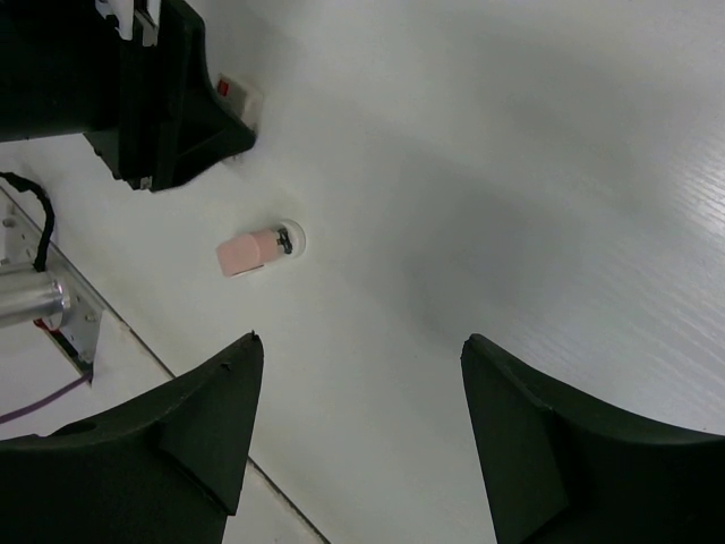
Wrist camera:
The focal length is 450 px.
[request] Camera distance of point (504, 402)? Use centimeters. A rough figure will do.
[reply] Around 10cm.
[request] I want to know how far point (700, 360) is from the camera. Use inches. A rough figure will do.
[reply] Around 8in.
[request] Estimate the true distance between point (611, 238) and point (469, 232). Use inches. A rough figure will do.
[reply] Around 3in.
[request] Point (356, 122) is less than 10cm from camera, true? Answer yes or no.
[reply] No.
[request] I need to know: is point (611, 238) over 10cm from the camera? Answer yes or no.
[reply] Yes.
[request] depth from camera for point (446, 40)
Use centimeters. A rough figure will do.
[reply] Around 23cm.
